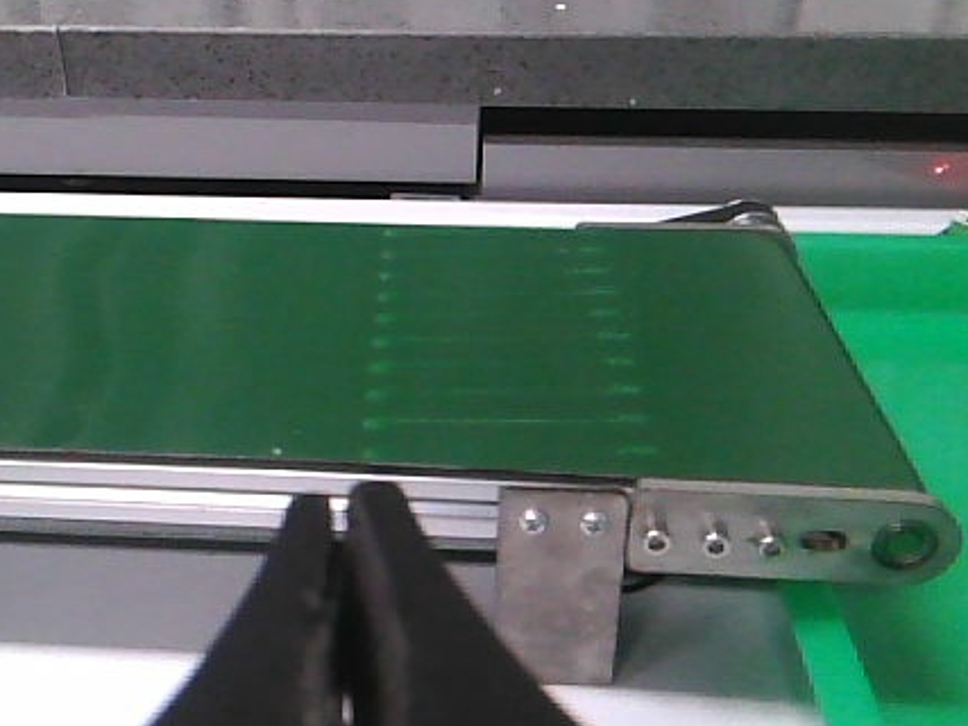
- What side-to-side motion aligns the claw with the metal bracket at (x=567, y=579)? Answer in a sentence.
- To line the gripper up with the metal bracket at (x=567, y=579), it needs to move 5.9 centimetres to the right.
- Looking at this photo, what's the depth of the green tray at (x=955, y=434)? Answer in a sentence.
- The depth of the green tray at (x=955, y=434) is 41.4 centimetres.
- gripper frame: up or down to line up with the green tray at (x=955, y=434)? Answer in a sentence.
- To aim directly at the green tray at (x=955, y=434), the end effector must shift, in its own frame, down.
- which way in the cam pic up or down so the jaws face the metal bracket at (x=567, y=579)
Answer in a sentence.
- To line up on the metal bracket at (x=567, y=579), the camera view shows the gripper should go down.
